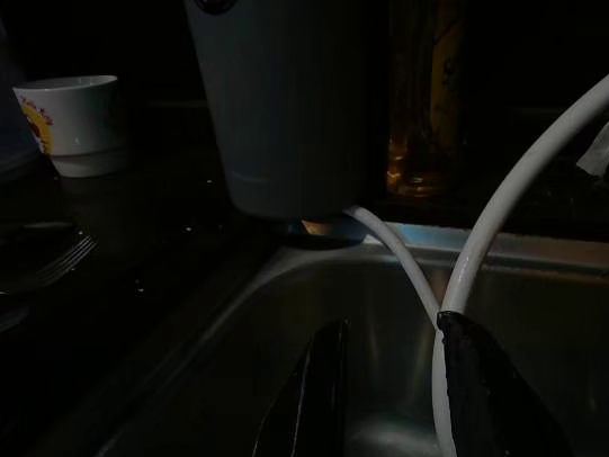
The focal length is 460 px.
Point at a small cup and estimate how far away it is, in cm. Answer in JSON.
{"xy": [75, 115], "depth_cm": 40.2}
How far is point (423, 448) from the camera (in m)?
0.371
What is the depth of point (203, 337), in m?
0.270
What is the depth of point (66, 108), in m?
0.398
